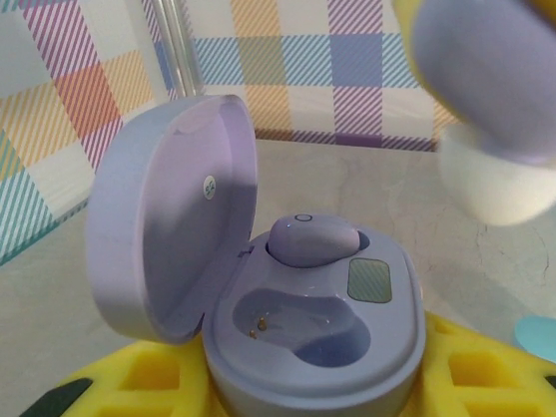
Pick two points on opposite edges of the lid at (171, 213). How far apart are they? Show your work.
True span ≈ 3.9 cm
Edges: (171, 102), (171, 342)
Span in pixels = 342 - 102 = 240 px
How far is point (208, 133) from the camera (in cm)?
8.3
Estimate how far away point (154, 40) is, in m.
0.70
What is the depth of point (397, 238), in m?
0.44
